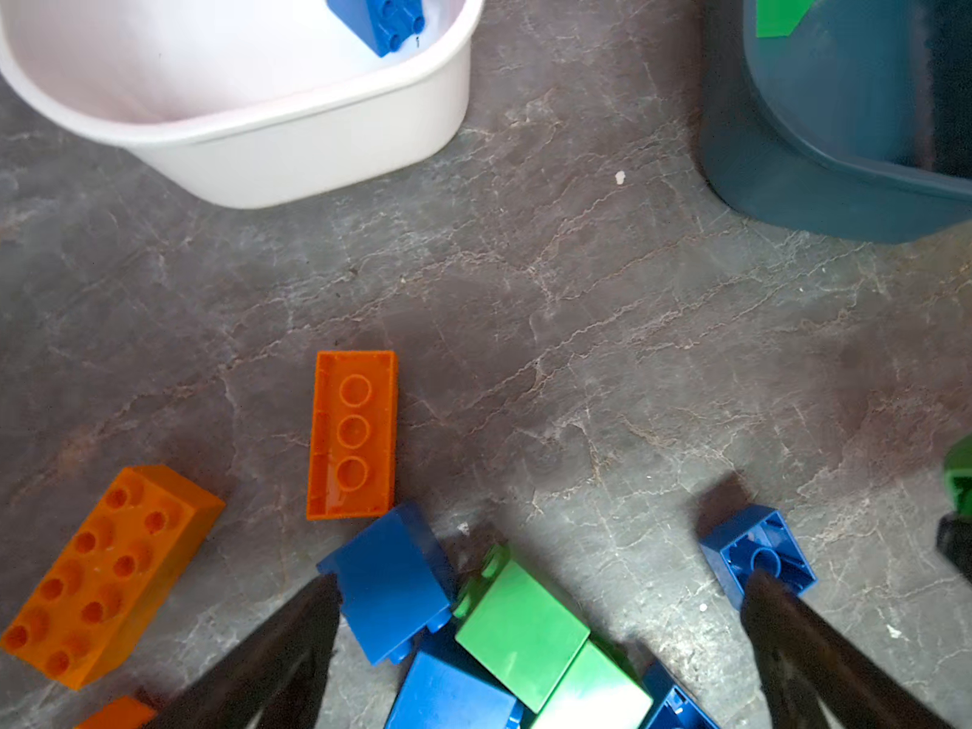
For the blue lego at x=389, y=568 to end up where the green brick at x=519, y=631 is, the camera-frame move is 5 centimeters right, 2 centimeters down and 0 centimeters forward.
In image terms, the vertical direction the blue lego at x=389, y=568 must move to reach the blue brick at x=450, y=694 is down.
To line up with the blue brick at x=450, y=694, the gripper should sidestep left.
